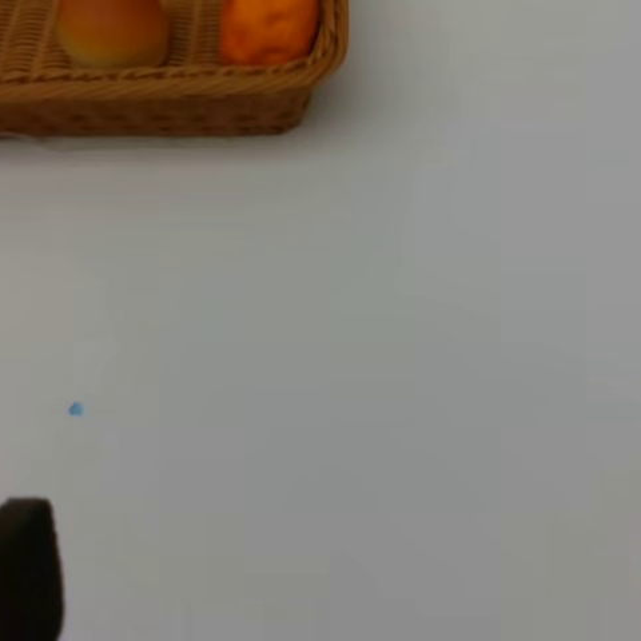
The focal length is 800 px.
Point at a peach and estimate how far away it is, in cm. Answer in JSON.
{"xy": [106, 34], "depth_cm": 46.9}
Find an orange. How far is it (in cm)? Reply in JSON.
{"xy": [263, 32], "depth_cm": 44.5}
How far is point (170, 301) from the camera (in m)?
0.43
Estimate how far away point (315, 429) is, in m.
0.39
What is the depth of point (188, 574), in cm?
35.8
